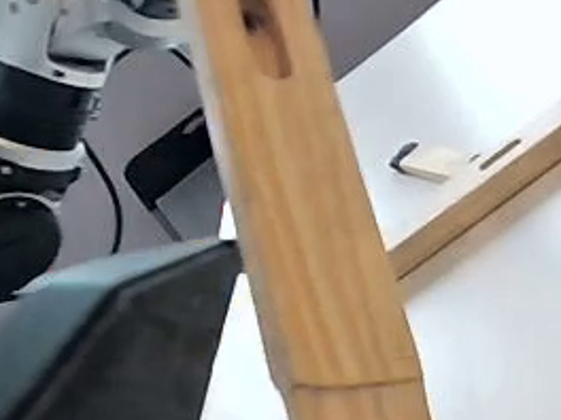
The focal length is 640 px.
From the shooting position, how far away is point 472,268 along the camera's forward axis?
0.328 m

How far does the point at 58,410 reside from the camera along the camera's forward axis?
2.51 inches

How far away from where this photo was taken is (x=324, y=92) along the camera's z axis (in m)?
0.201

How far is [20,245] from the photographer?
0.469m

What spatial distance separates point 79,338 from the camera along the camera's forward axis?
0.222 ft

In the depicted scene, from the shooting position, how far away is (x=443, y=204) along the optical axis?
14.33 inches

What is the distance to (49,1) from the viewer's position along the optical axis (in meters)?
0.399
